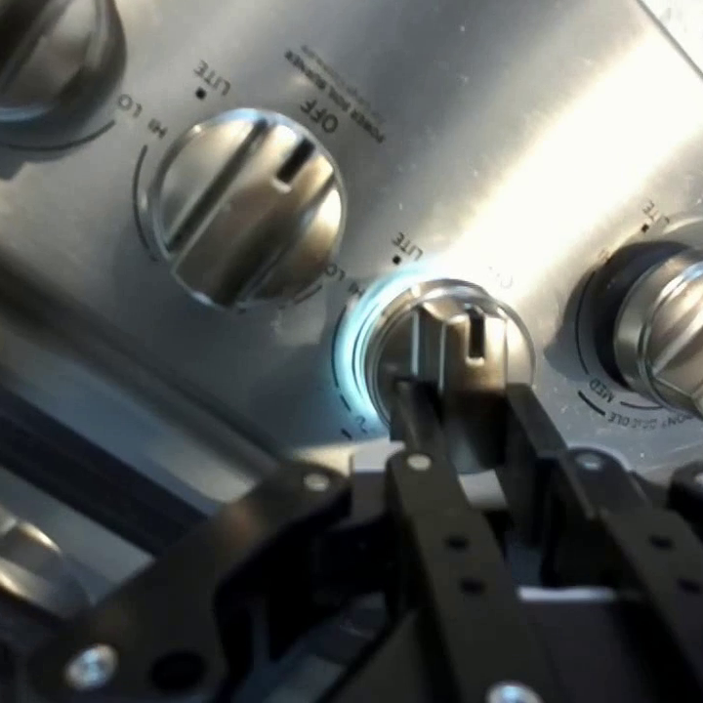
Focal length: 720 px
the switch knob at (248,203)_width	0.041 metres
